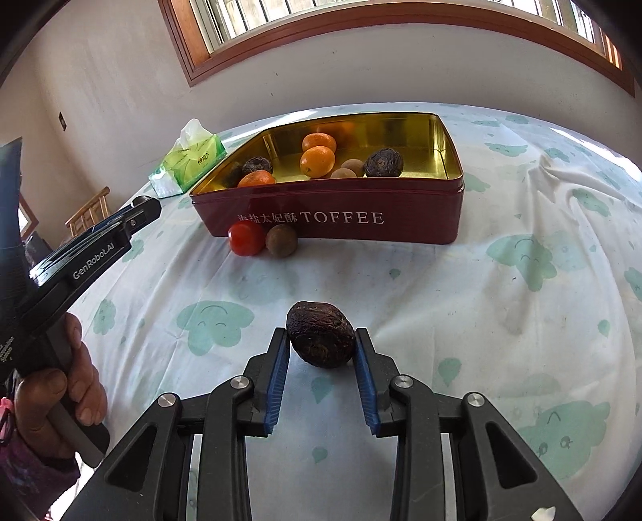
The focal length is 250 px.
**Picture a shutter sliding up over the image from the bottom. Which gets covered first: the rough brown round fruit near (281, 241) or the dark wrinkled fruit near (322, 335)?
[A] the dark wrinkled fruit
[B] the rough brown round fruit**
[A]

**Should the photographer's focus distance for the dark wrinkled fruit near (322, 335) be set nearer or farther compared with that for the rough brown round fruit near (281, 241)?
[A] farther
[B] nearer**
[B]

**With only the camera's flash as light, would the small red tomato near (246, 236) receive more flash light than the dark wrinkled fruit near (322, 335)?
[A] no
[B] yes**
[A]

